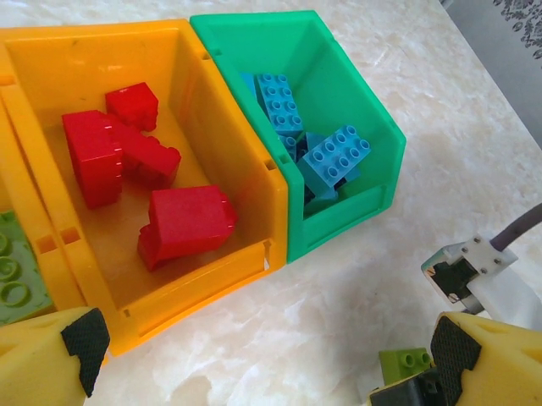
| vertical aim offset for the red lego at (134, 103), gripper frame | 3 centimeters up |
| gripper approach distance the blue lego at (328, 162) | 18 centimeters |
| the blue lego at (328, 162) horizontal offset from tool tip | 5 centimeters right |
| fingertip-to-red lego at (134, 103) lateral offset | 10 centimeters left |
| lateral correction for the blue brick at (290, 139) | right |
